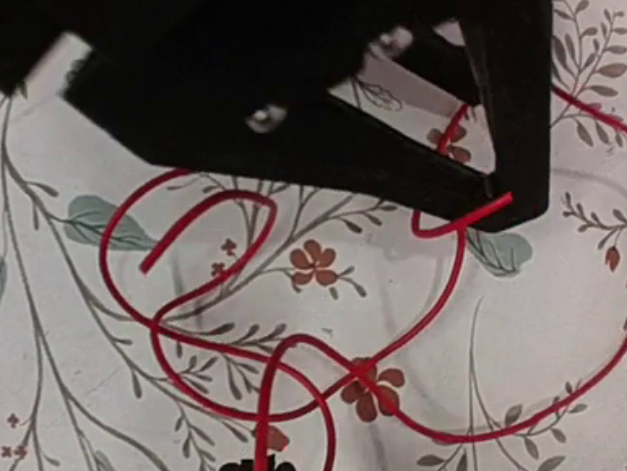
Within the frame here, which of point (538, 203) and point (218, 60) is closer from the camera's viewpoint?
point (218, 60)

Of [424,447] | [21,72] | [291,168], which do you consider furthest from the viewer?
[424,447]

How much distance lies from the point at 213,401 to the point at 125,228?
53 mm

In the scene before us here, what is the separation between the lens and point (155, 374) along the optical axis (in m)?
0.140

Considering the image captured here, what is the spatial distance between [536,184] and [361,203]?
0.178 feet

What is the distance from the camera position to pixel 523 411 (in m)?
0.138

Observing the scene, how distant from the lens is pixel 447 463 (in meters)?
0.136

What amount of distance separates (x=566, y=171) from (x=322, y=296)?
0.255ft

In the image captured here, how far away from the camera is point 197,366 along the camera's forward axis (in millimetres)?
141

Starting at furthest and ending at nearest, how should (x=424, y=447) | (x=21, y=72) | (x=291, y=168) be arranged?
(x=424, y=447), (x=291, y=168), (x=21, y=72)

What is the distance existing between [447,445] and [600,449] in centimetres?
4.6

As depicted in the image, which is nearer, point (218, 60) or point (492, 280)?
point (218, 60)

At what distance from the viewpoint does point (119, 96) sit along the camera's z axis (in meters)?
0.070

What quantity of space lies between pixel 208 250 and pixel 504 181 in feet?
0.259

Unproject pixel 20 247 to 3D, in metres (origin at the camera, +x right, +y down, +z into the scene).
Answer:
(-0.085, 0.004, 0.145)

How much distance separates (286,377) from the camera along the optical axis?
140 mm

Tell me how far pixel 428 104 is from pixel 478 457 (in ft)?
0.317

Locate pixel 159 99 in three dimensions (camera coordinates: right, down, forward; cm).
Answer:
(-2.0, -1.8, 7.0)

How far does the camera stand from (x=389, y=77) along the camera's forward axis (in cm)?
15.1

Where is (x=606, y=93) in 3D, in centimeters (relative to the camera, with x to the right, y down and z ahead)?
(9.1, -4.1, 15.0)

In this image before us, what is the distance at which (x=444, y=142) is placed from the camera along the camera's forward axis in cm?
14.8

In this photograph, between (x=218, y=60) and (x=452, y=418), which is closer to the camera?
(x=218, y=60)

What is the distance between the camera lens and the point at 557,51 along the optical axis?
0.152 m
